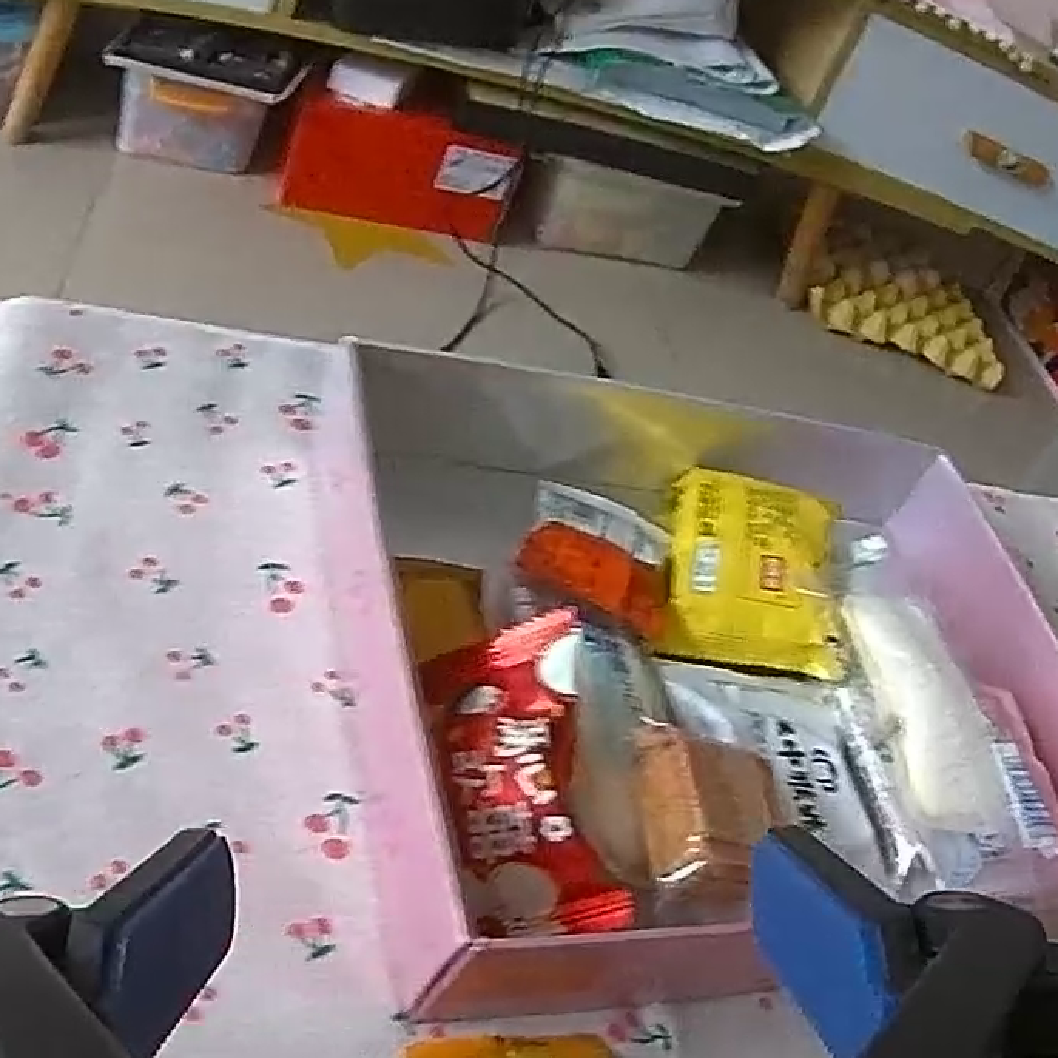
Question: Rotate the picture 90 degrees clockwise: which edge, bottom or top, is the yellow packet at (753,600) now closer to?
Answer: Bottom.

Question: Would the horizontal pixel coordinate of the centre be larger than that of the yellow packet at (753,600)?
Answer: No.

